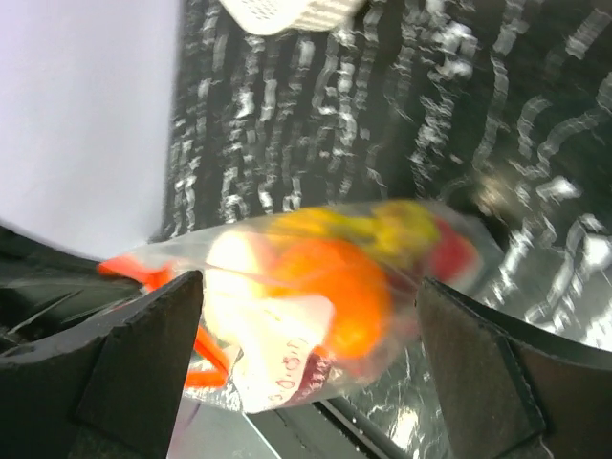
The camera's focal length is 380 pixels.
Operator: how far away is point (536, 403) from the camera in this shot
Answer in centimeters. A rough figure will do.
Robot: Its depth is about 7 cm.
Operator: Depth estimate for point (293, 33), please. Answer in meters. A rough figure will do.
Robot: It's roughly 0.44 m from the lens.
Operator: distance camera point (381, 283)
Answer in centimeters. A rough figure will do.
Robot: The camera is 22 cm from point (381, 283).
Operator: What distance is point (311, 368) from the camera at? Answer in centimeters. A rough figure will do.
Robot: 20 cm.
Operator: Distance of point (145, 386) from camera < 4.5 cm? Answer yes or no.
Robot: No.
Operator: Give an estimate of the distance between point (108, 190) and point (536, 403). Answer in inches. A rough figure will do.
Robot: 32 in or so.
